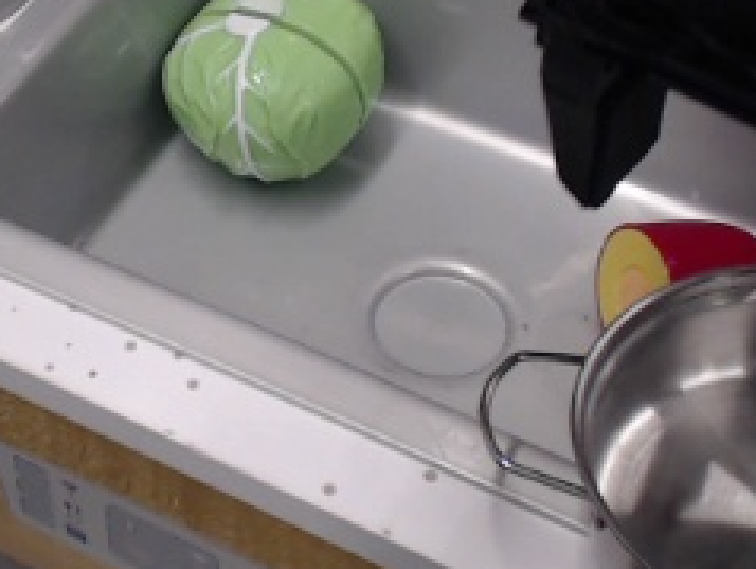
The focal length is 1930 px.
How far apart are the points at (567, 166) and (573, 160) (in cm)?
0.3
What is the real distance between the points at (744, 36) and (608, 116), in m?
0.047
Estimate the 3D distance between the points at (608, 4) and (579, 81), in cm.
1.7
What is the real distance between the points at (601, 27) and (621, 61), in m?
0.008
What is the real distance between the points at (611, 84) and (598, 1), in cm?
1.8
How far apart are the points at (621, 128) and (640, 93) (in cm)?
0.9
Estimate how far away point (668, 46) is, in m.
0.388
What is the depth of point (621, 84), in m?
0.401
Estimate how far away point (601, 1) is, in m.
0.390
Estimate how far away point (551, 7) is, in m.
0.402
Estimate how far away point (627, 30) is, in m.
0.392
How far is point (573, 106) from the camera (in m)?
0.402
